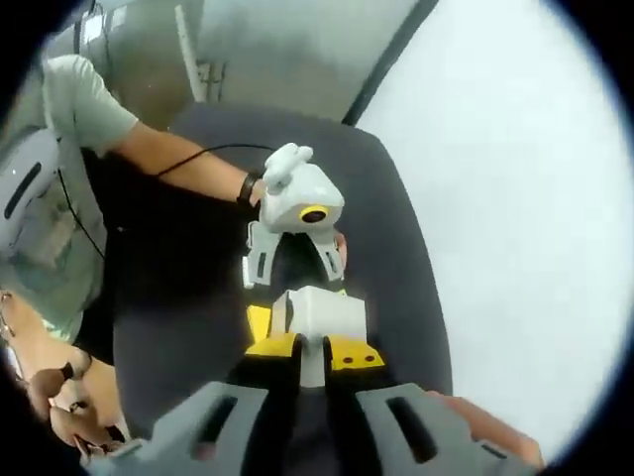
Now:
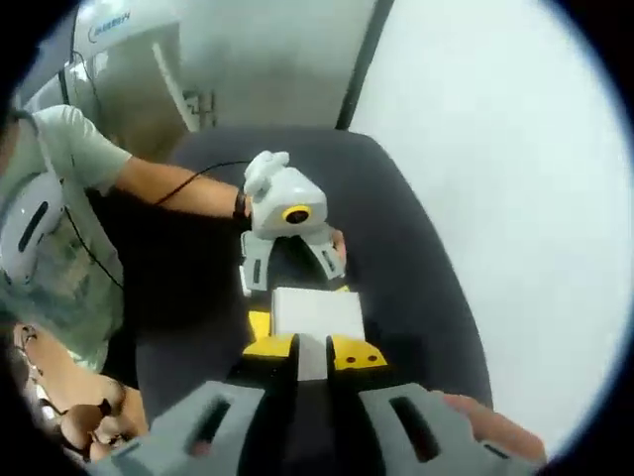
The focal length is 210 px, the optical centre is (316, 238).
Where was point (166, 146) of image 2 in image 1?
[168, 110]
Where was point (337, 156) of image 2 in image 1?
[342, 151]
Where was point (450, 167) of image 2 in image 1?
[452, 184]
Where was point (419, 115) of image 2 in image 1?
[431, 127]
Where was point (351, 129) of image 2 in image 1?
[359, 126]
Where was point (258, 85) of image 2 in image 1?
[273, 64]
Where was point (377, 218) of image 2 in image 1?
[374, 221]
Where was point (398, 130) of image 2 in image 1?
[407, 136]
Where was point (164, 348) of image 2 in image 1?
[152, 333]
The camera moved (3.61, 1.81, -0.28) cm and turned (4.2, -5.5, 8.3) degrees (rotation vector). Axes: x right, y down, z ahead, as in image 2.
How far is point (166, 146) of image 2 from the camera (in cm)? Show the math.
Same point in image 1: (168, 110)
Lens distortion: too large to triangulate
Depth ≈ 75.7 cm
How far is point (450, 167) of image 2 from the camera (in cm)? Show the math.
Same point in image 1: (452, 184)
Lens distortion: too large to triangulate
Depth ≈ 41.9 cm
